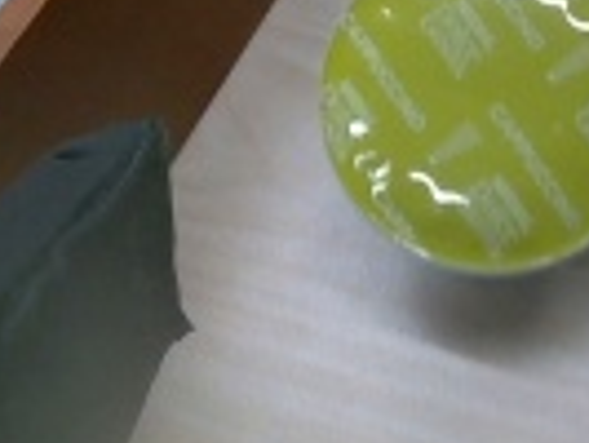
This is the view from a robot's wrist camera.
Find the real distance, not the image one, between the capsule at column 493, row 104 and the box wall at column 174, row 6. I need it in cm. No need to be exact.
7 centimeters
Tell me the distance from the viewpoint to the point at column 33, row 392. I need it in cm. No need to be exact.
7 centimeters
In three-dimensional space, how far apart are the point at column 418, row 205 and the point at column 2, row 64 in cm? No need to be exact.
7 centimeters
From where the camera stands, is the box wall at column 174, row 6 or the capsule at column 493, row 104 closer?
the capsule
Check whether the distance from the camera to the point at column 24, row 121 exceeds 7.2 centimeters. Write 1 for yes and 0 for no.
1
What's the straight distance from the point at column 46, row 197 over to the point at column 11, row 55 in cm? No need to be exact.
8 centimeters
